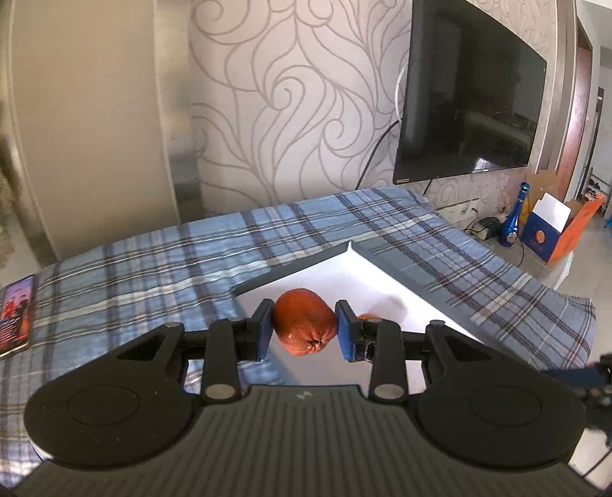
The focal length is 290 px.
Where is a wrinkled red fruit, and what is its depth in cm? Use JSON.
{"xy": [305, 323], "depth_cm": 13.0}
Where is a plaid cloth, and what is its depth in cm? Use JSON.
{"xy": [98, 299], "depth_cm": 30.9}
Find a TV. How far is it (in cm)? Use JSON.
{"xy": [474, 82], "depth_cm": 62.0}
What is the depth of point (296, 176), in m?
0.648
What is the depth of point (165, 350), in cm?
7.6
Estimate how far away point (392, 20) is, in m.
0.517
